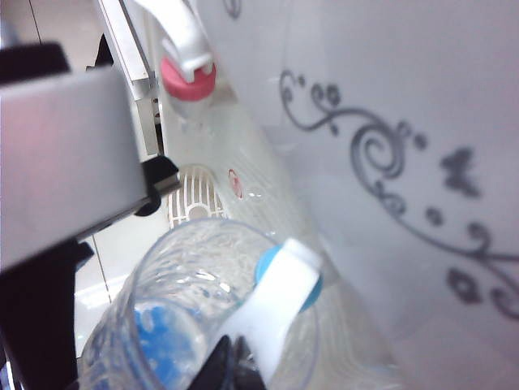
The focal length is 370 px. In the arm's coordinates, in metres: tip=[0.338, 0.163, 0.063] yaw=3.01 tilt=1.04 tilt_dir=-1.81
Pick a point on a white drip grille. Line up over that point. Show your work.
White drip grille: at (193, 196)
Spot straight below the gripper: (227, 340)
Offset right in the image: about -0.024 m
Offset up in the image: about 0.153 m
Image right, in the arm's axes = (cos(yaw), sin(yaw)) = (cos(3.01), sin(3.01)) = (-0.991, 0.131)
Image up, in the arm's axes = (-sin(yaw), cos(yaw)) = (-0.131, -0.991)
Move = offset right * image right + offset up * image up = -0.024 * (-0.991, 0.131) + 0.153 * (-0.131, -0.991) = (0.004, -0.155) m
Goal = tip + move = (0.338, 0.163) + (0.004, -0.155) = (0.342, 0.008) m
Distance to move = sqrt(0.004^2 + (-0.155)^2) = 0.155 m
Lined up already (within 0.02 m)? 0.155 >= 0.02, so no
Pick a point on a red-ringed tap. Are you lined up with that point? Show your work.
Red-ringed tap: at (186, 84)
Spot straight below the gripper: (227, 340)
Offset right in the image: about -0.024 m
Offset up in the image: about 0.108 m
Image right, in the arm's axes = (cos(yaw), sin(yaw)) = (cos(3.01), sin(3.01)) = (-0.991, 0.131)
Image up, in the arm's axes = (-sin(yaw), cos(yaw)) = (-0.131, -0.991)
Move = offset right * image right + offset up * image up = -0.024 * (-0.991, 0.131) + 0.108 * (-0.131, -0.991) = (0.010, -0.110) m
Goal = tip + move = (0.338, 0.163) + (0.010, -0.110) = (0.348, 0.053) m
Distance to move = sqrt(0.010^2 + (-0.110)^2) = 0.110 m
Lined up (within 0.02 m)? 0.110 >= 0.02, so no
